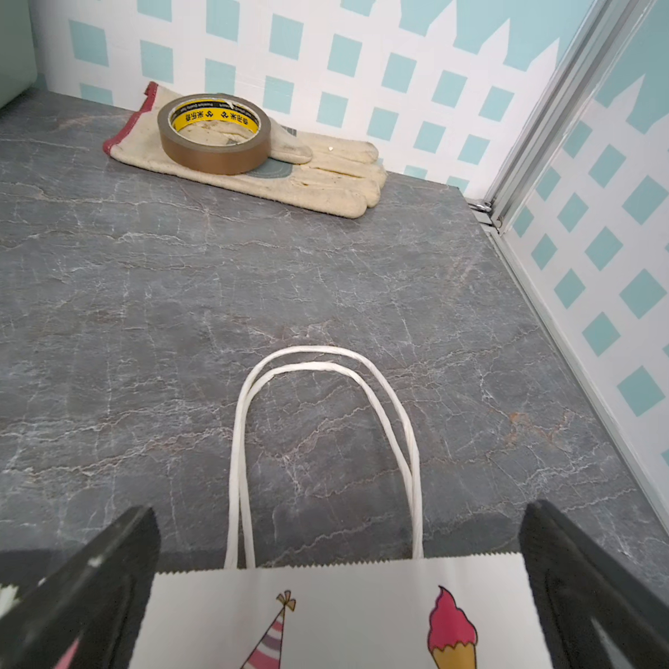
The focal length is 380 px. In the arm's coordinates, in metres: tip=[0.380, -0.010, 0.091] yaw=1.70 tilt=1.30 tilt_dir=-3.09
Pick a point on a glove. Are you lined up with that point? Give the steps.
Glove: pixel (320, 172)
Going straight down, the gripper lands at: (293, 607)
Error right in the image ≈ -0.006 m (measured parallel to the ground, though from here the point appears right of the landing spot)
Error up in the image ≈ 0.344 m
Image right, in the arm's axes = (cos(yaw), sin(yaw)) = (cos(1.70), sin(1.70)) = (-0.129, 0.992)
Image up, in the arm's axes = (-sin(yaw), cos(yaw)) = (-0.992, -0.129)
Move = error right * image right + error up * image up = -0.006 * (-0.129, 0.992) + 0.344 * (-0.992, -0.129) = (-0.340, -0.050) m
Goal = tip + move = (0.380, -0.010) + (-0.340, -0.050) = (0.040, -0.060) m
Length of the move = sqrt((-0.340)^2 + (-0.050)^2) = 0.344 m
Lined up (within 0.02 m)? 0.344 >= 0.02, so no
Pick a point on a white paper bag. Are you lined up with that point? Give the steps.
White paper bag: pixel (420, 612)
Going straight down, the gripper lands at: (293, 607)
Error right in the image ≈ 0.049 m
Error up in the image ≈ 0.001 m
Image right, in the arm's axes = (cos(yaw), sin(yaw)) = (cos(1.70), sin(1.70)) = (-0.129, 0.992)
Image up, in the arm's axes = (-sin(yaw), cos(yaw)) = (-0.992, -0.129)
Move = error right * image right + error up * image up = 0.049 * (-0.129, 0.992) + 0.001 * (-0.992, -0.129) = (-0.007, 0.048) m
Goal = tip + move = (0.380, -0.010) + (-0.007, 0.048) = (0.373, 0.038) m
Length of the move = sqrt((-0.007)^2 + 0.048^2) = 0.049 m
Lined up (within 0.02 m)? 0.049 >= 0.02, so no
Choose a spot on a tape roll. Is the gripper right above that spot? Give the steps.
Tape roll: pixel (238, 158)
Going straight down, the gripper lands at: (293, 607)
Error right in the image ≈ -0.079 m
Error up in the image ≈ 0.297 m
Image right, in the arm's axes = (cos(yaw), sin(yaw)) = (cos(1.70), sin(1.70)) = (-0.129, 0.992)
Image up, in the arm's axes = (-sin(yaw), cos(yaw)) = (-0.992, -0.129)
Move = error right * image right + error up * image up = -0.079 * (-0.129, 0.992) + 0.297 * (-0.992, -0.129) = (-0.284, -0.117) m
Goal = tip + move = (0.380, -0.010) + (-0.284, -0.117) = (0.096, -0.127) m
Length of the move = sqrt((-0.284)^2 + (-0.117)^2) = 0.307 m
Lined up (within 0.02 m)? 0.307 >= 0.02, so no
